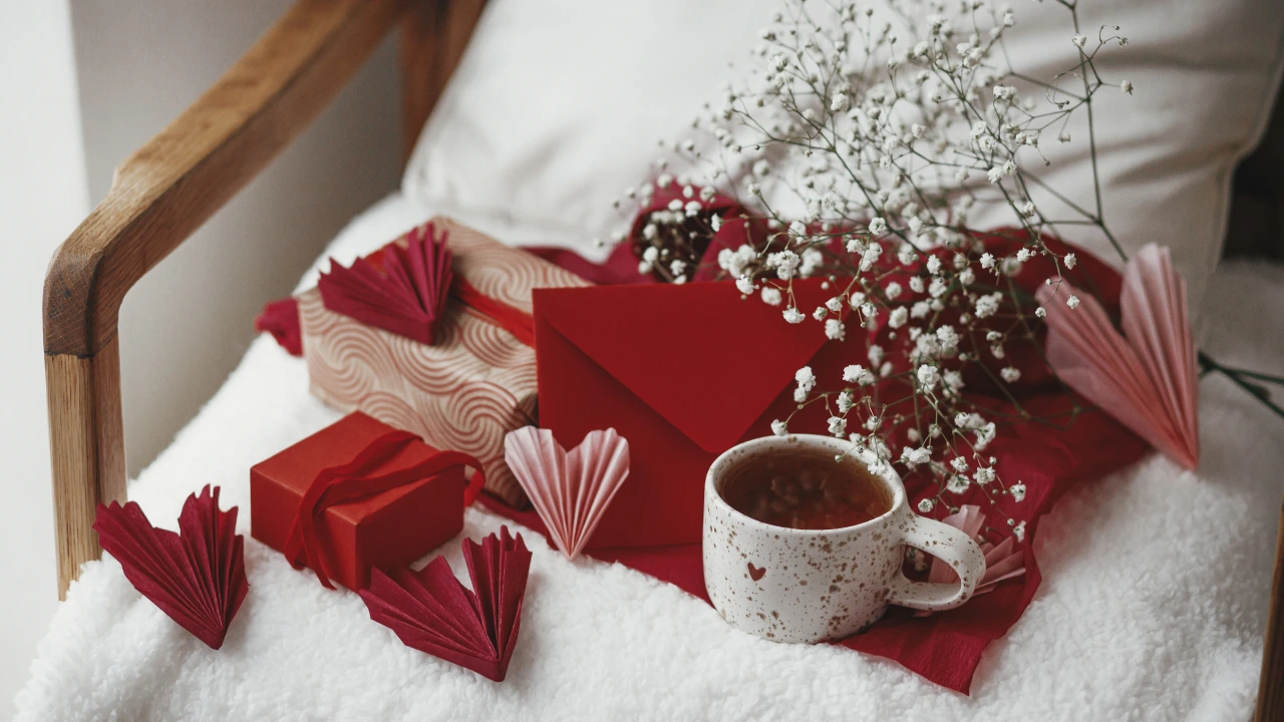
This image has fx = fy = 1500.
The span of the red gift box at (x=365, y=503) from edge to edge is 10.3 centimeters.
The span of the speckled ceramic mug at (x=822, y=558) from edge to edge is 11.6 centimeters.
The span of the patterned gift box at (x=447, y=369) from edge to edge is 14.4 centimeters.
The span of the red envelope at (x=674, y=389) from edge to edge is 15.3 centimeters.
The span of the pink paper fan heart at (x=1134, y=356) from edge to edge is 6.6 centimeters.
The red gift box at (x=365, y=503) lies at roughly 66.0 centimeters from the camera.
